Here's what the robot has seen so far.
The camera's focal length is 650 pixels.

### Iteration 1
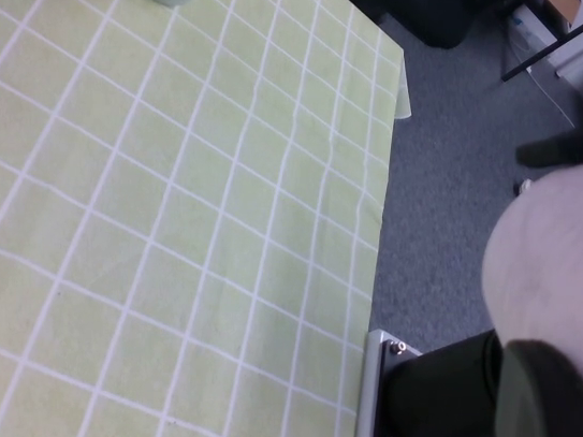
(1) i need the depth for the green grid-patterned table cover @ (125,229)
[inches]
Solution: 16.1 in

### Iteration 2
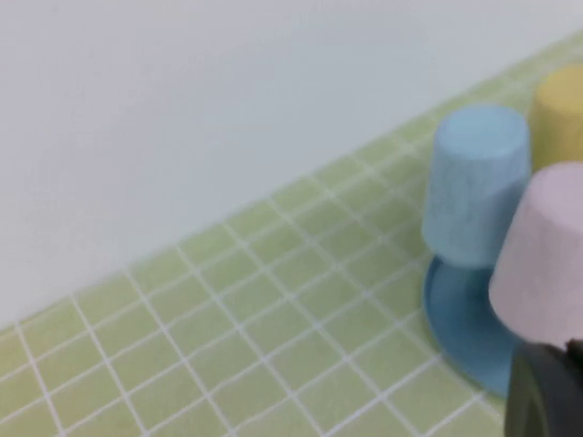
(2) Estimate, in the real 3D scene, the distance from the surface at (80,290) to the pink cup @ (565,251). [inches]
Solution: 16.7 in
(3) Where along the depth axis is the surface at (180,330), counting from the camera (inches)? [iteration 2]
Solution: 21.9 in
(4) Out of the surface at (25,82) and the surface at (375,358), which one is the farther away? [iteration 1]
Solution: the surface at (375,358)
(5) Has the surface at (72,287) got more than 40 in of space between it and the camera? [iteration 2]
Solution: no
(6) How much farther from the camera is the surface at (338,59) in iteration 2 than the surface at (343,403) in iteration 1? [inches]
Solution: 6.4 in
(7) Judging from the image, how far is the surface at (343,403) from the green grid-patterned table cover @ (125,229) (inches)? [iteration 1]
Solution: 7.8 in
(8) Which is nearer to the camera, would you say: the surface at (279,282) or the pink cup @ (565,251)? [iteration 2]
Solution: the pink cup @ (565,251)
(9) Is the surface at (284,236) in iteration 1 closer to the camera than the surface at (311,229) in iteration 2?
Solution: yes
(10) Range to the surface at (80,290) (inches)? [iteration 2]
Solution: 23.8 in
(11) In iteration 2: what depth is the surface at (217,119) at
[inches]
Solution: 23.3 in
